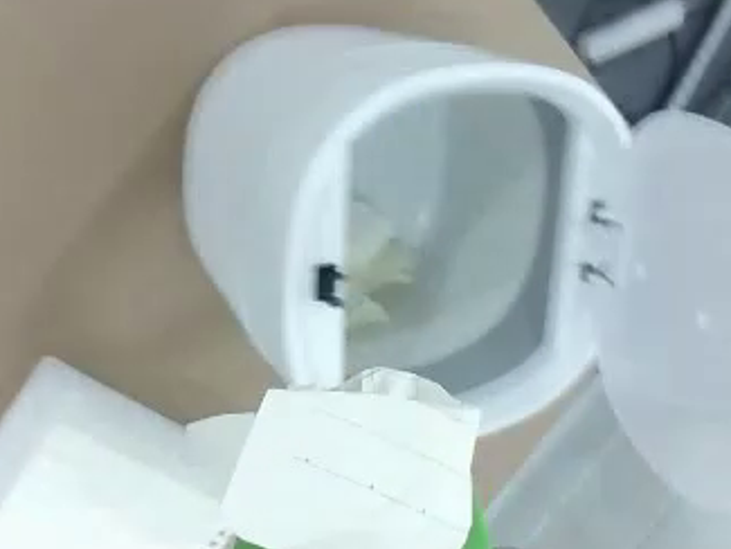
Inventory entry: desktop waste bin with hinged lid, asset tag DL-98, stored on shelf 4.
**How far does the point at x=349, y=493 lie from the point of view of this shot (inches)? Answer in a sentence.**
The camera's distance to the point at x=349, y=493 comes out to 4.6 inches.

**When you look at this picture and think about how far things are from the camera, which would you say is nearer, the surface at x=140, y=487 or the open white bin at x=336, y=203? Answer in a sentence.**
When the surface at x=140, y=487 and the open white bin at x=336, y=203 are compared by distance to the camera, the closer is the open white bin at x=336, y=203.

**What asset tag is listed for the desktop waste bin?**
The asset tag listed is DL-98.

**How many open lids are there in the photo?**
There is one open lid.

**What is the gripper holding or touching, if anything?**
Nothing that can be clearly seen

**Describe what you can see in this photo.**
A whitish plastic container with a rounded rim stands on a tan surface, with its translucent lid swung open to the right and something pale yellow inside. White gripper parts with a bit of green reach in from the bottom edge. The top right corner shows a dark, blurry background with some pale objects.

